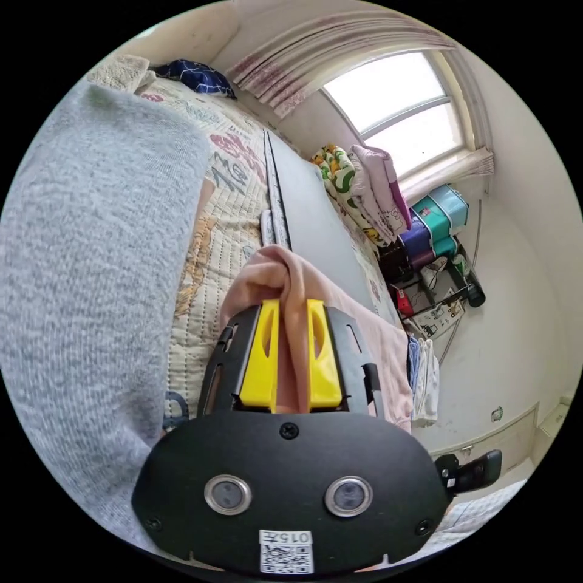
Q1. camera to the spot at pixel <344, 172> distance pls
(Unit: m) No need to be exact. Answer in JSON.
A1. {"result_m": 1.07}

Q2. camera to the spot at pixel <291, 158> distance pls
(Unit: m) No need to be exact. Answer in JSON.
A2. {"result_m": 0.81}

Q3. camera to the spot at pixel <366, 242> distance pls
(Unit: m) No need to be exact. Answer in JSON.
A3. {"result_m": 1.57}

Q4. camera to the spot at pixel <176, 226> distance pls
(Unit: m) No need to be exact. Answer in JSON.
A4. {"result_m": 0.08}

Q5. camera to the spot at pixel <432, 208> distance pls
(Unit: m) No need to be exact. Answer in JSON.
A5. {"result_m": 1.68}

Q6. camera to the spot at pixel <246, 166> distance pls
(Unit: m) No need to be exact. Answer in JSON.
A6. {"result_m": 0.37}

